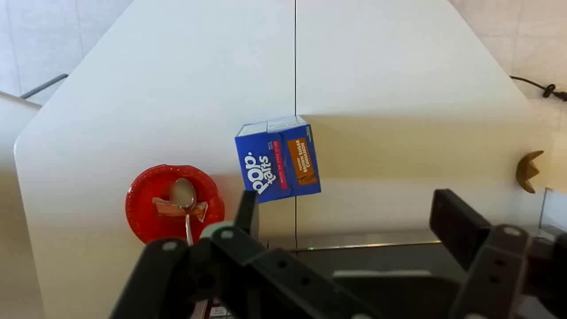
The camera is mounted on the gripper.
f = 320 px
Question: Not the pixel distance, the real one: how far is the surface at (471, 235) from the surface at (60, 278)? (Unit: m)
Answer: 0.68

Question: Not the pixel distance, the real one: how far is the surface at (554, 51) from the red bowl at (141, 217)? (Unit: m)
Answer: 1.61

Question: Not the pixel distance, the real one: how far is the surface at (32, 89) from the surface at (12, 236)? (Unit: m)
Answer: 0.57

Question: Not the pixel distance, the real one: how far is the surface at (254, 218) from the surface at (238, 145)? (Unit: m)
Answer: 0.26

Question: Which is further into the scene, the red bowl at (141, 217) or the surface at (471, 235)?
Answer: red bowl at (141, 217)

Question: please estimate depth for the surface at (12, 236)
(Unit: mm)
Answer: 1214

